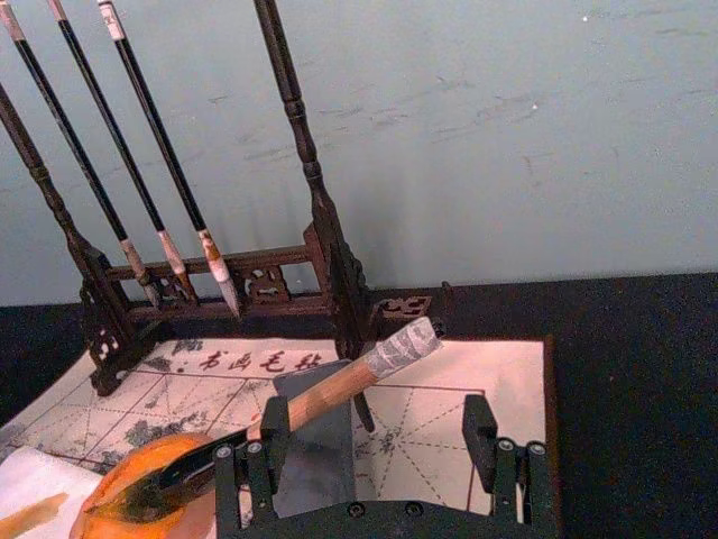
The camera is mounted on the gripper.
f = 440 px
From the viewpoint of this photo, pixel 99,25 is 16.6 in away.
The camera is separated from pixel 351,294 by 13.3 in.
Of pixel 22,19 and pixel 467,482, the more remote from the camera is pixel 22,19.
From the lens, pixel 659,273 is about 14.5 in away.
Between pixel 587,395 and pixel 321,160, the object deeper in the scene is pixel 321,160.
In the real scene, pixel 99,25 and pixel 467,482 are separated by 19.8 in, point to point.
distance from pixel 587,395 to pixel 321,160 is roughly 11.5 in
